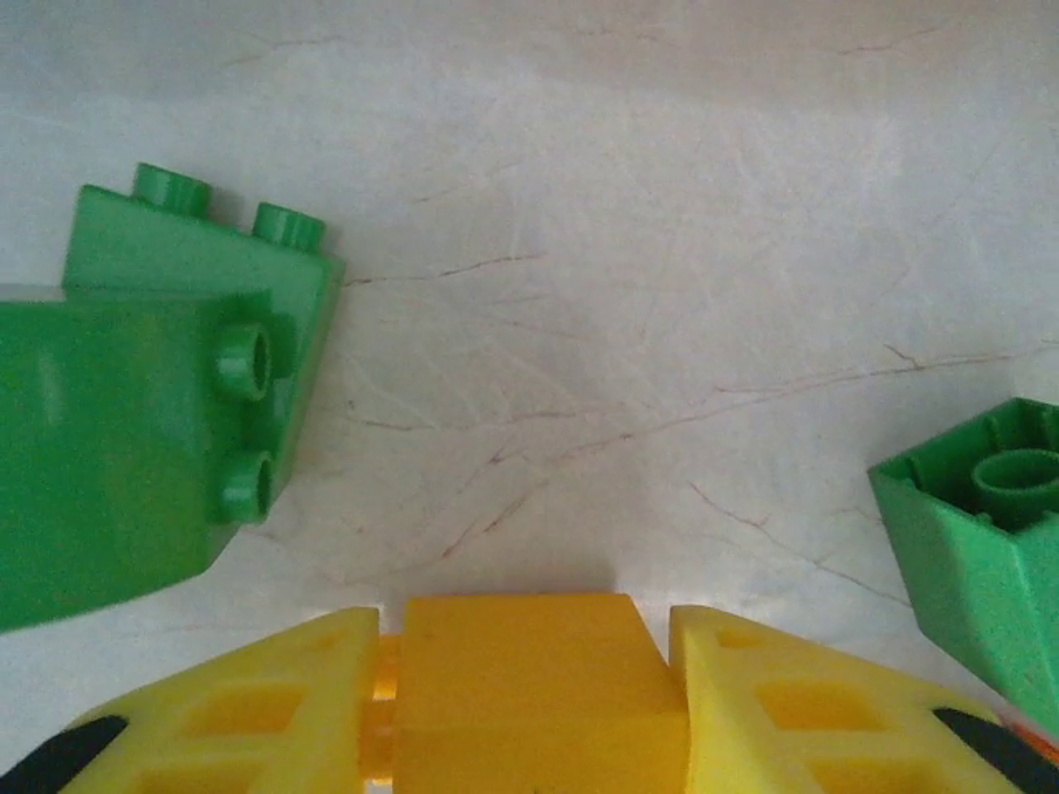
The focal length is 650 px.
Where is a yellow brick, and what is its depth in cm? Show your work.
Location: (522, 697)
Edge pixels: (397, 693), (682, 693)
Apparent span = 682 - 397 = 285 px
Actual span ≈ 3.7 cm
Distance = focal length · actual span / apparent span = 650 · 3.7 / 285 = 8.4 cm
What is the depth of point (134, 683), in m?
0.11
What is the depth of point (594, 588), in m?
0.12
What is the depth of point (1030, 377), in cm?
11.7
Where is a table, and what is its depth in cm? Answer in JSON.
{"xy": [662, 248], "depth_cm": 10.5}
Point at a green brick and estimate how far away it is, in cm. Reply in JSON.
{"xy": [151, 416], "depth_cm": 6.7}
